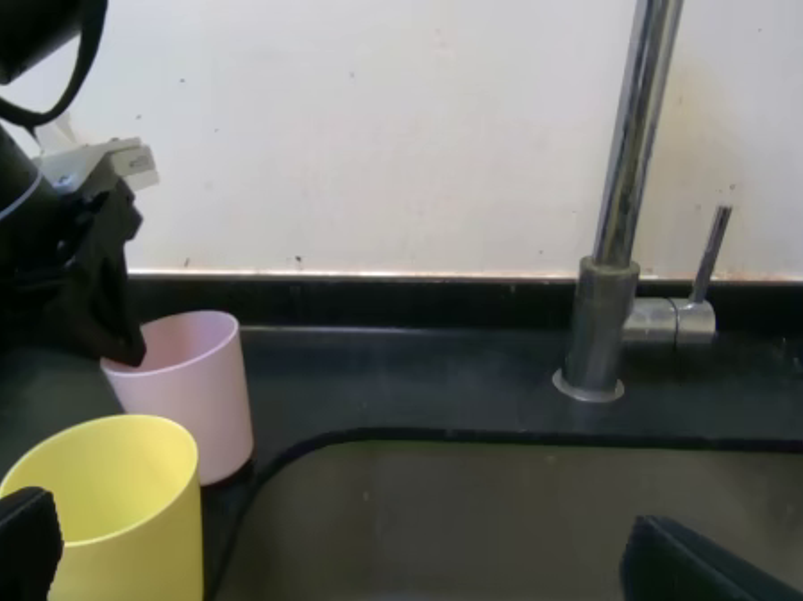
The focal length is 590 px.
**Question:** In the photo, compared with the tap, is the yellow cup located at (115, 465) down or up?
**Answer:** down

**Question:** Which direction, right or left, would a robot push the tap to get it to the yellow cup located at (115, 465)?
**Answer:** left

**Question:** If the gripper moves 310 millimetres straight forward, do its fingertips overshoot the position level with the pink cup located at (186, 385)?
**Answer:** Yes.

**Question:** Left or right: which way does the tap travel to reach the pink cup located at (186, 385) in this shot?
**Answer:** left

